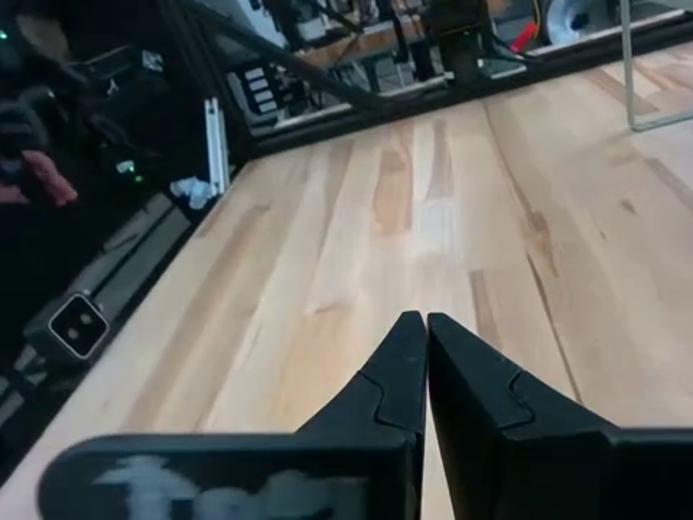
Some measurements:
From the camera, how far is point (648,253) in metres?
0.294
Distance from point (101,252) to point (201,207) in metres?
2.647
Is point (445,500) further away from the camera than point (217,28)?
no
